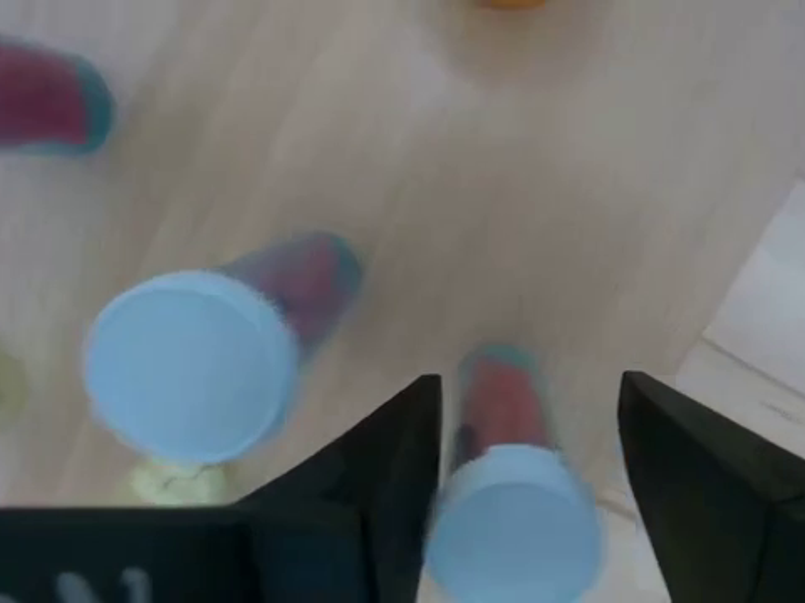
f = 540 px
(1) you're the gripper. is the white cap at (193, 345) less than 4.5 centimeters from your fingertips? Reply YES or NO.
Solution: NO
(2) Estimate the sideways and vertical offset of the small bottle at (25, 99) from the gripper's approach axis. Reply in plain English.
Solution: The in-plane displacement from the gripper axis to the small bottle at (25, 99) amounts to 9.5 centimeters left and 5.6 centimeters up.
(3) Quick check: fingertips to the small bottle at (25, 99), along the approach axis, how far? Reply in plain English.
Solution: Along where the gripper points, the separation between its tips and the small bottle at (25, 99) is 1.1 centimeters.
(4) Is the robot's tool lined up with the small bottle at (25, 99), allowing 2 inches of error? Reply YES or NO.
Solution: NO
